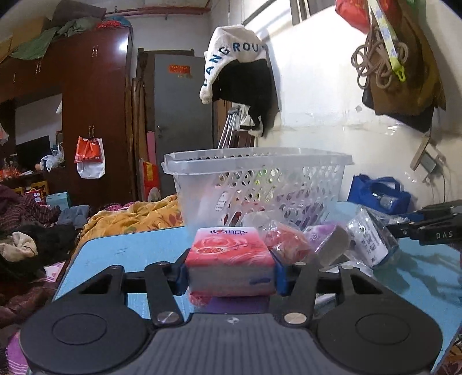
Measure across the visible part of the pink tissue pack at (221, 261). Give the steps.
Real size ≈ 5.0 cm
Opposite edges: (185, 263), (274, 260)
Apparent size = √((274 - 185)² + (263 - 260)²) = 89 px
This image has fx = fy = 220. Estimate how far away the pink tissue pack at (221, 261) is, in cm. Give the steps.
Distance = focal length × real size / apparent size = 220 × 5.0 / 89 = 12.4 cm
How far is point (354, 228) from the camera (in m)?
0.250
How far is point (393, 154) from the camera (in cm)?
63.2
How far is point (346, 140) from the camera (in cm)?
85.0
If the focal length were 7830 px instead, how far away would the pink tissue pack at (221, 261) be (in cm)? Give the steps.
Distance = focal length × real size / apparent size = 7830 × 5.0 / 89 = 439.9 cm
